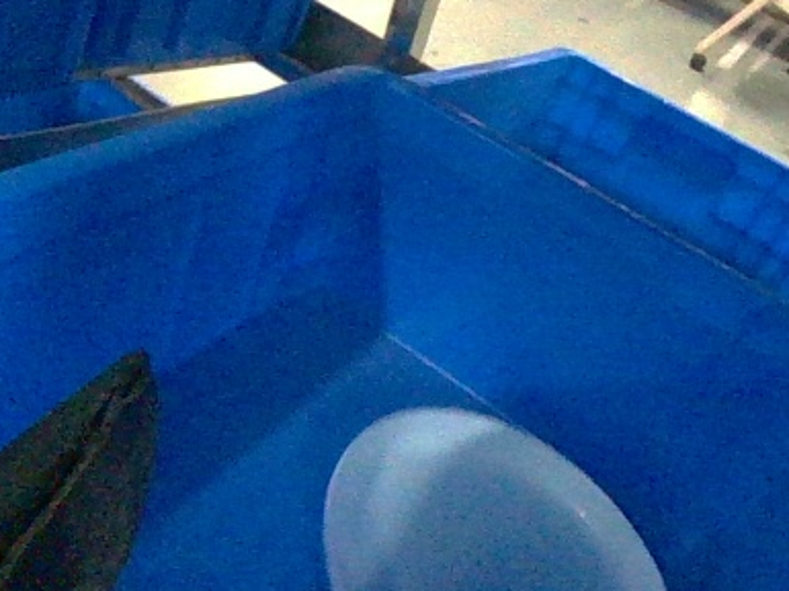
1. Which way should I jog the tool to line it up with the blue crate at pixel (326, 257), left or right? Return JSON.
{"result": "left"}
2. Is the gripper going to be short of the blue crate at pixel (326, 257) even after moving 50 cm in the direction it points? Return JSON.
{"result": false}
